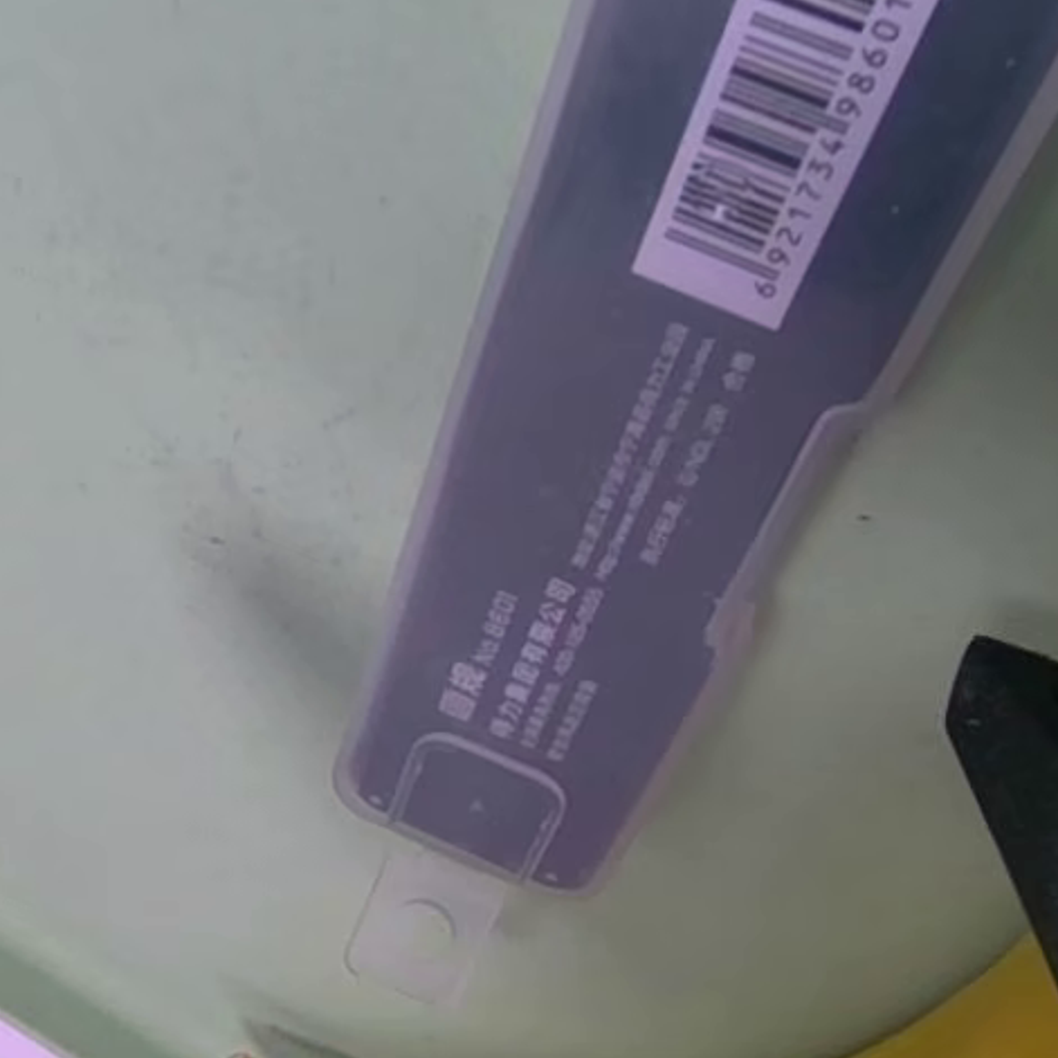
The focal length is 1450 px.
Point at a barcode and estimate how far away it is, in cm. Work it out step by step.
Position in the image: (807, 111)
Opposite edges: (721, 41), (880, 116)
Size in pixels = √((880 - 721)² + (116 - 41)²) = 176 px
Real size ≈ 1.3 cm
Depth = focal length · real size / size in pixels = 1450 · 1.3 / 176 = 10.7 cm
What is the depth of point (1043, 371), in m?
0.13
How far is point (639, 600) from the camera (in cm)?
14.2
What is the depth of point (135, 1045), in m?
0.26
